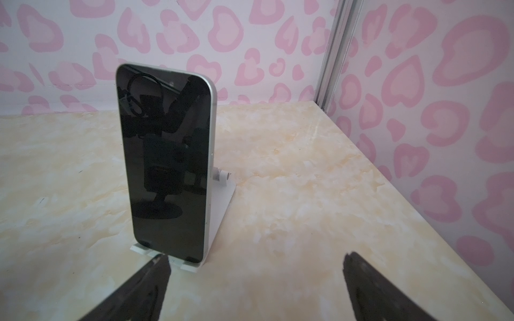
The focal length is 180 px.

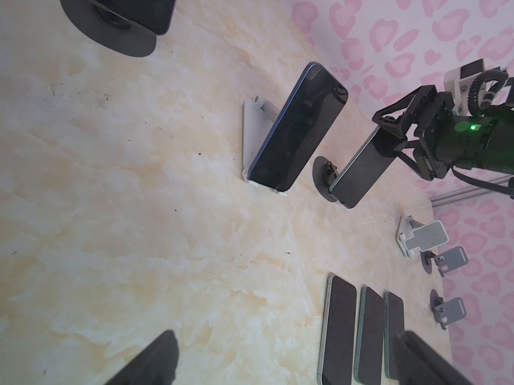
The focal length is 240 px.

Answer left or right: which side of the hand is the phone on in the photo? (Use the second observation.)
right
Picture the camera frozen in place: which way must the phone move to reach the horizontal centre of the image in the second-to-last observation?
right
